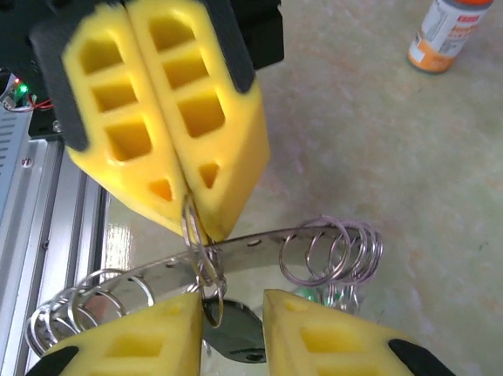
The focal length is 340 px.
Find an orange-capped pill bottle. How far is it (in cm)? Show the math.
Position in the image: (455, 17)
Edges: (433, 1), (474, 27)
Size in the image = sqrt((474 - 433)**2 + (27 - 1)**2) = 49 px
Actual size ~ 5.1 cm
Depth = focal length * actual size / size in the image = 340 * 5.1 / 49 = 35.4 cm
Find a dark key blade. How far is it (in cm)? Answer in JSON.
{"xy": [240, 338], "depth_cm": 11.5}
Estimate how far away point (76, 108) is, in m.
0.085
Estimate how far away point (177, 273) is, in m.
0.114
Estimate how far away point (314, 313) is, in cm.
7.5
